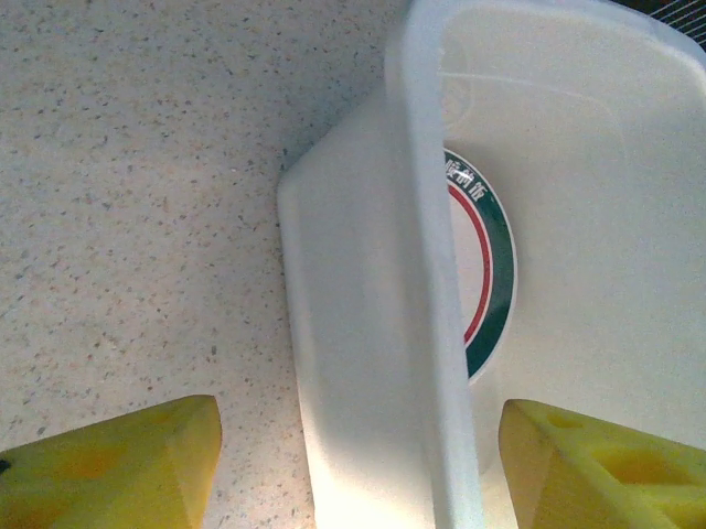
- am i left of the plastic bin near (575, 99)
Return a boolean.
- True
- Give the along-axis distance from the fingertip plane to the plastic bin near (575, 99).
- Still 7.4 inches.
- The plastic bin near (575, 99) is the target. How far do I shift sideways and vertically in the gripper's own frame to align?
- Shift 4.7 inches to the right and 1.8 inches up.
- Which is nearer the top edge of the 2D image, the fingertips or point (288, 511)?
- The fingertips are nearer the top of the 2D image than point (288, 511).
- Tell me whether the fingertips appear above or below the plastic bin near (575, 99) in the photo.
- The fingertips appear below the plastic bin near (575, 99) in the photo.
